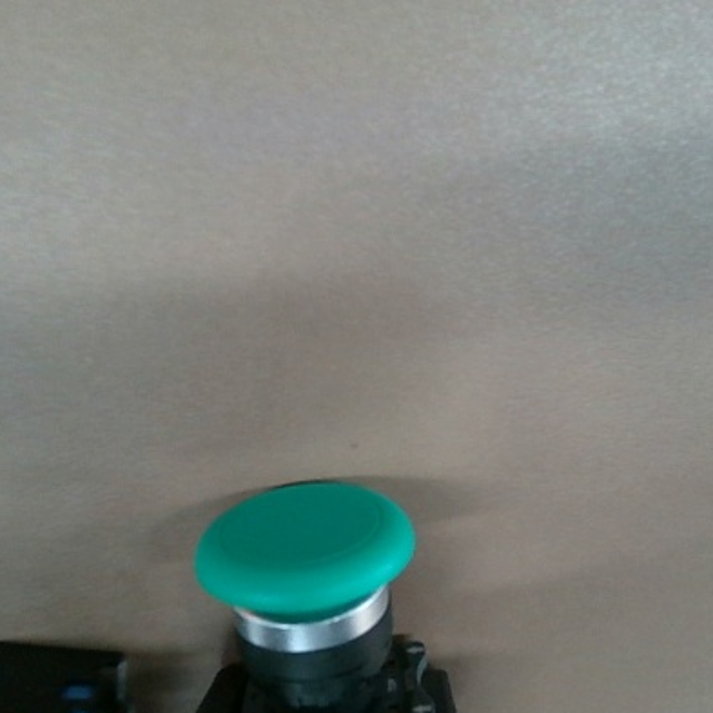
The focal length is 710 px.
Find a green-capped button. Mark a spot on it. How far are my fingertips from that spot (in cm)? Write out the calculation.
Where the fingertips would meet: at (333, 709), depth ≈ 16.4 cm
Green-capped button: at (296, 552), depth ≈ 12.4 cm
Forward = object depth - fingertip depth = 12.4 - 16.4 = -4.0 cm
Right of the fingertips ≈ -0.4 cm
Down from the fingertips ≈ -4.3 cm
Total distance = √(forward² + right² + down²) = √((-4.0)² + (-0.4)² + (-4.3)²) = 5.9 cm
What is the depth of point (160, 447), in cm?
13.7
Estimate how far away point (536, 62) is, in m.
0.120
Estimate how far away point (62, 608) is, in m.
0.147
